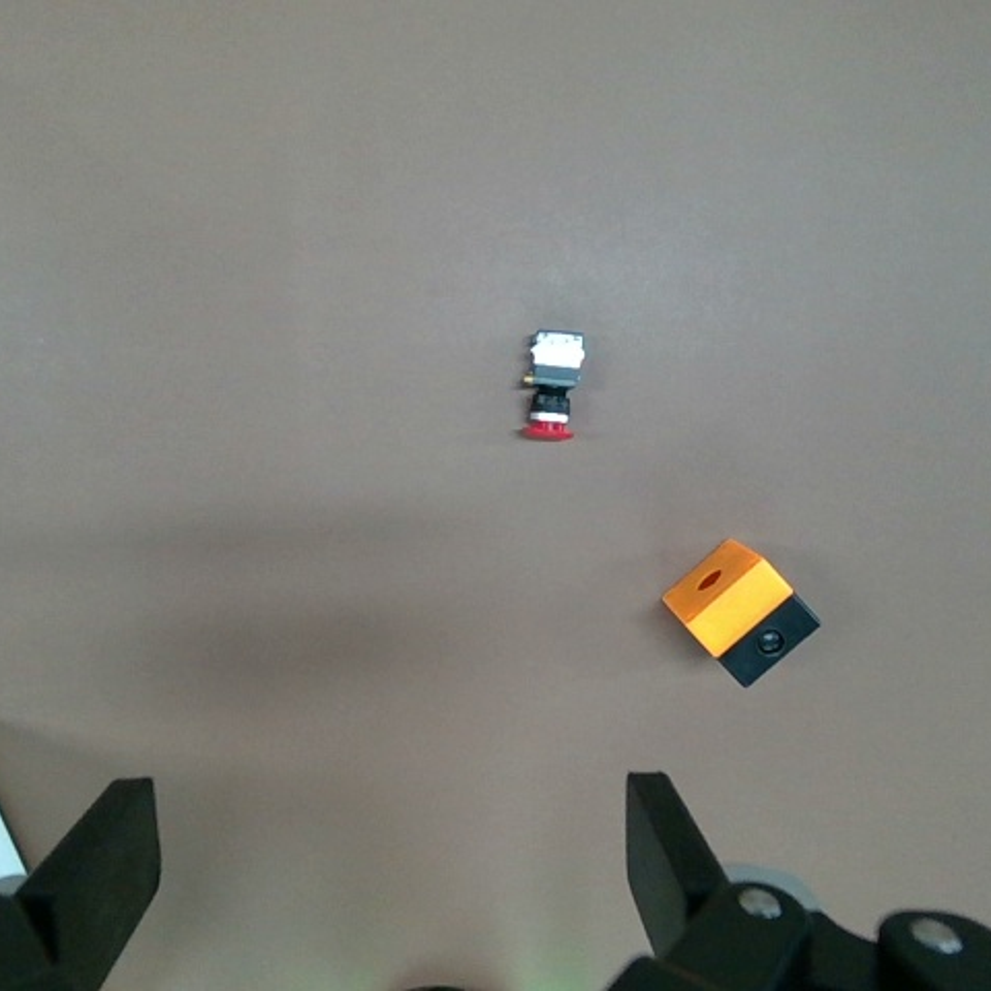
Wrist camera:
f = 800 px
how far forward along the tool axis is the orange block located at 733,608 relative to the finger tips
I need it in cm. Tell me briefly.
38.2 cm ahead.
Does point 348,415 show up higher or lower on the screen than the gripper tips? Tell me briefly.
In the image, point 348,415 appears higher than the gripper tips.
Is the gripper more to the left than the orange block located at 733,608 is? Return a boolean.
true
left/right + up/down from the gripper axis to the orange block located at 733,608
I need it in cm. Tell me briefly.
Go 21.5 cm right and 6.1 cm down.
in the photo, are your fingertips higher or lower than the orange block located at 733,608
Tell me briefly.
In the photo, the fingertips appear lower than the orange block located at 733,608.
